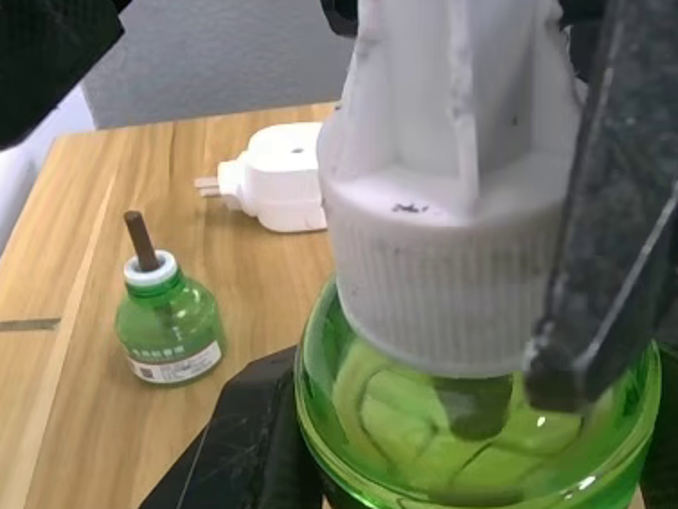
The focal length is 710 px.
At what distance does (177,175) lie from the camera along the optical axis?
48.2cm

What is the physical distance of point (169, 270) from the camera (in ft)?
1.00

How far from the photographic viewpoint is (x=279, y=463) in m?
0.07

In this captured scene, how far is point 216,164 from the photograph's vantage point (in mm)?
489

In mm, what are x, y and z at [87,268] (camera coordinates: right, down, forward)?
(-137, 9, 402)

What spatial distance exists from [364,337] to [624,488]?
32mm

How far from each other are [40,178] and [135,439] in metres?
0.27

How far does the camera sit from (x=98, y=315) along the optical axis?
36.7 centimetres

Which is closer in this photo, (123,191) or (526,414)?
(526,414)

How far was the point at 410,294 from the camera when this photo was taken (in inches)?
2.37

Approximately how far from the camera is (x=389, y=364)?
2.69 inches

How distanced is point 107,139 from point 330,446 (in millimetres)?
507

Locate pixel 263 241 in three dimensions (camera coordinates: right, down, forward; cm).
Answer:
(-4.2, -0.6, 40.4)

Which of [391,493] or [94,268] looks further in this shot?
[94,268]

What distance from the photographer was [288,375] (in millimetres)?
81

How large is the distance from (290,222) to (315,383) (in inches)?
13.02

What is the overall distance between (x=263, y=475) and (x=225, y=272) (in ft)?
1.05

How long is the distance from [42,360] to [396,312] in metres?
0.32

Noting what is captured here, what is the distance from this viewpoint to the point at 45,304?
0.38 m

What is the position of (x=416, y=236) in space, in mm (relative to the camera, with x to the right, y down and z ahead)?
(6, -1, 57)

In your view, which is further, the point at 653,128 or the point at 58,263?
the point at 58,263
